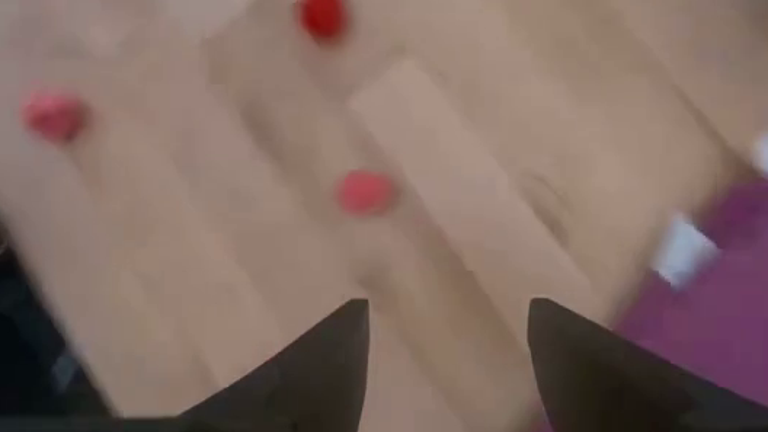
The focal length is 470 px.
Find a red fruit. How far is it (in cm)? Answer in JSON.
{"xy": [322, 6], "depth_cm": 24.2}
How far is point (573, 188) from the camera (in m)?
0.235
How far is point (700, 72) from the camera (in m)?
0.232
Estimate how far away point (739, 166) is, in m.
0.227
